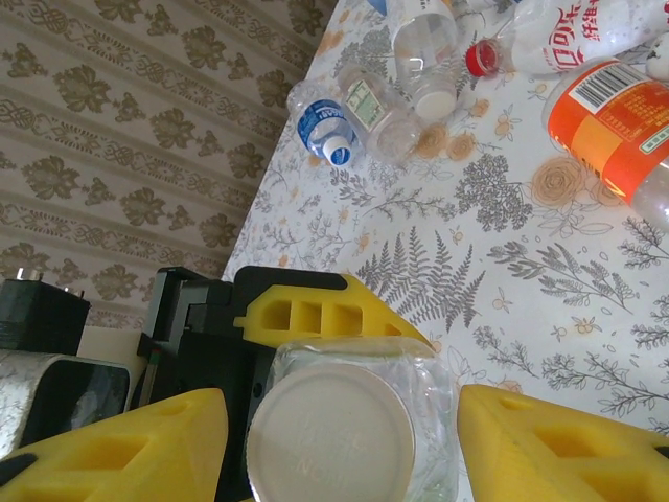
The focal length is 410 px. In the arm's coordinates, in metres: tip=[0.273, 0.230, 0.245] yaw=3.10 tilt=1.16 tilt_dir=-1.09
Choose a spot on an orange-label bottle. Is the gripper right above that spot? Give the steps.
Orange-label bottle: at (609, 117)
Spot straight below the gripper: (342, 406)
Offset right in the image ≈ 0.050 m
Offset up in the image ≈ 0.160 m
Image right, in the arm's axes = (cos(yaw), sin(yaw)) = (cos(3.10), sin(3.10)) = (-0.999, 0.042)
Image up, in the arm's axes = (-sin(yaw), cos(yaw)) = (-0.042, -0.999)
Move = offset right · image right + offset up · image up = 0.050 · (-0.999, 0.042) + 0.160 · (-0.042, -0.999) = (-0.057, -0.158) m
Target = tip + move = (0.273, 0.230) + (-0.057, -0.158) = (0.216, 0.072) m
Length of the move = √((-0.057)² + (-0.158)²) = 0.168 m
Lined up (within 0.02 m)? 0.168 ≥ 0.02, so no
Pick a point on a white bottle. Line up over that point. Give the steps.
White bottle: at (423, 30)
Spot straight below the gripper: (342, 406)
Offset right in the image ≈ -0.054 m, after correcting for the viewing angle (in raw pixels, the point is right of the landing spot)
Offset up in the image ≈ 0.356 m
Image right, in the arm's axes = (cos(yaw), sin(yaw)) = (cos(3.10), sin(3.10)) = (-0.999, 0.042)
Image up, in the arm's axes = (-sin(yaw), cos(yaw)) = (-0.042, -0.999)
Move = offset right · image right + offset up · image up = -0.054 · (-0.999, 0.042) + 0.356 · (-0.042, -0.999) = (0.039, -0.358) m
Target = tip + move = (0.273, 0.230) + (0.039, -0.358) = (0.312, -0.128) m
Length of the move = √(0.039² + (-0.358)²) = 0.360 m
Lined up before the move (within 0.02 m)? 0.360 ≥ 0.02, so no
